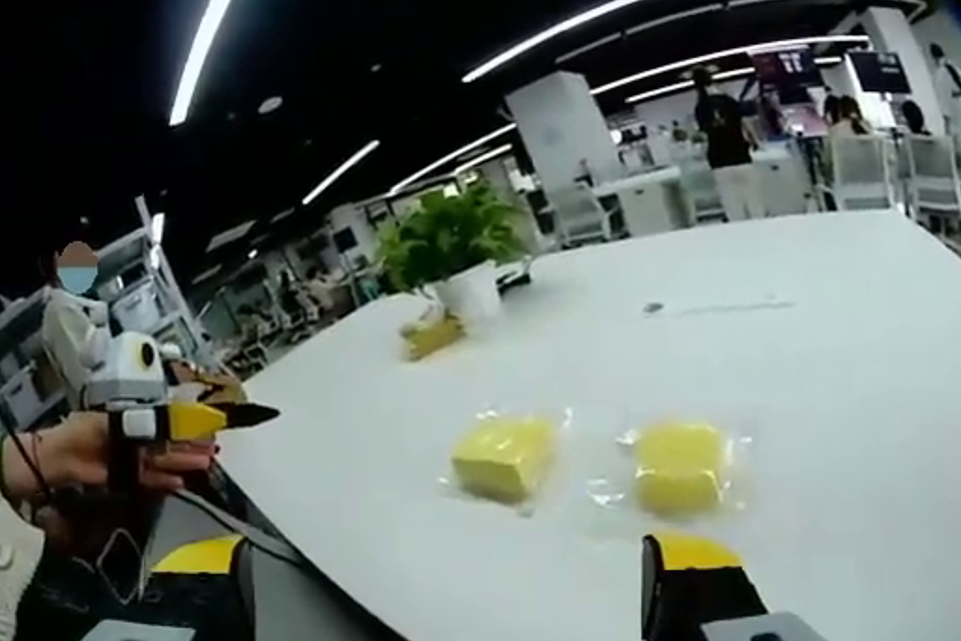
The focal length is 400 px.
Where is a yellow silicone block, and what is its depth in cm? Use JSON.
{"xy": [503, 458], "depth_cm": 36.0}
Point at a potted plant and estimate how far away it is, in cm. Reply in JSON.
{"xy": [449, 245], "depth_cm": 79.9}
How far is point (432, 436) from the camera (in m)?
0.544
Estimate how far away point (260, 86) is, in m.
2.517
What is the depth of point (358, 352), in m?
1.193
